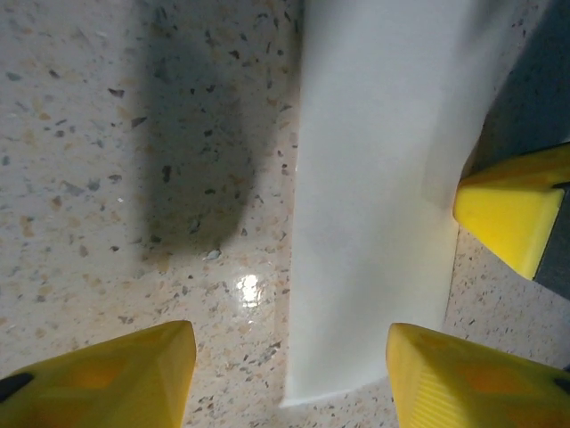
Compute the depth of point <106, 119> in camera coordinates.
7.9 cm

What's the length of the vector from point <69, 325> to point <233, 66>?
7.9 cm

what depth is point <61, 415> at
6.0 cm

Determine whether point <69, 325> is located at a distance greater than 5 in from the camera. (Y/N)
N

